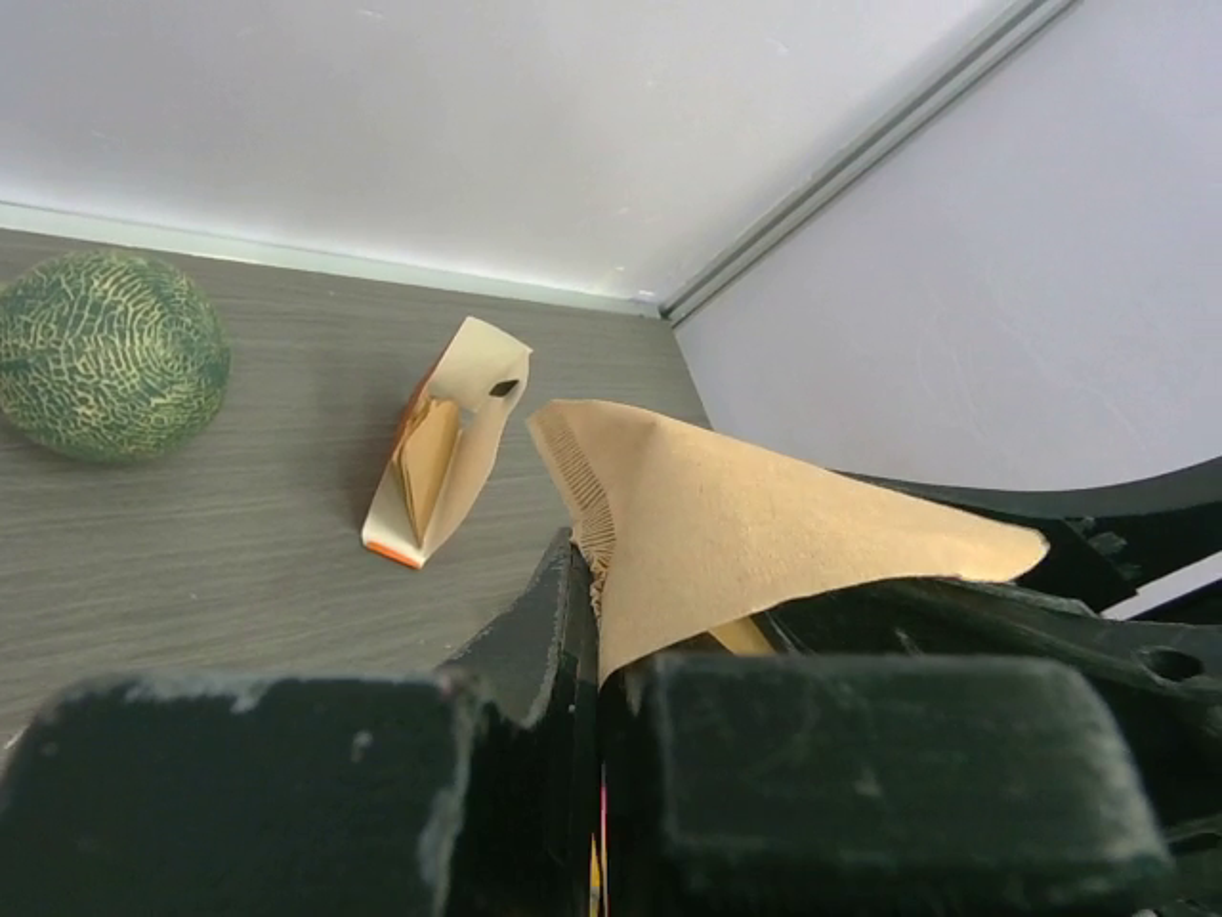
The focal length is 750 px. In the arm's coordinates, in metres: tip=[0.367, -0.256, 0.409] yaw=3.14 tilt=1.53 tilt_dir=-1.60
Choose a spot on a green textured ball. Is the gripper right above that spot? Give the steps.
Green textured ball: pixel (111, 342)
Spot straight below the gripper: (595, 554)
Gap right in the image ~ -0.113 m
Gap up in the image ~ 0.206 m
Image right, in the arm's axes = (cos(yaw), sin(yaw)) = (cos(3.14), sin(3.14)) = (-1.000, 0.002)
Image up, in the arm's axes = (-sin(yaw), cos(yaw)) = (-0.002, -1.000)
Move = gap right * image right + gap up * image up = -0.113 * (-1.000, 0.002) + 0.206 * (-0.002, -1.000) = (0.113, -0.206) m
Goal = tip + move = (0.367, -0.256) + (0.113, -0.206) = (0.480, -0.462) m
Length of the move = sqrt(0.113**2 + (-0.206)**2) = 0.235 m
Lined up (within 0.02 m)? 0.235 >= 0.02, so no
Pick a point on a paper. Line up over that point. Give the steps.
Paper: pixel (447, 440)
Spot straight below the gripper: (595, 554)
Gap right in the image ~ 0.103 m (measured in the arm's xy plane; from this camera angle, the point appears left of the landing spot)
Gap up in the image ~ 0.286 m
Image right, in the arm's axes = (cos(yaw), sin(yaw)) = (cos(3.14), sin(3.14)) = (-1.000, 0.002)
Image up, in the arm's axes = (-sin(yaw), cos(yaw)) = (-0.002, -1.000)
Move = gap right * image right + gap up * image up = 0.103 * (-1.000, 0.002) + 0.286 * (-0.002, -1.000) = (-0.104, -0.286) m
Goal = tip + move = (0.367, -0.256) + (-0.104, -0.286) = (0.263, -0.542) m
Length of the move = sqrt((-0.104)**2 + (-0.286)**2) = 0.304 m
Lined up already (within 0.02 m)? 0.304 >= 0.02, so no
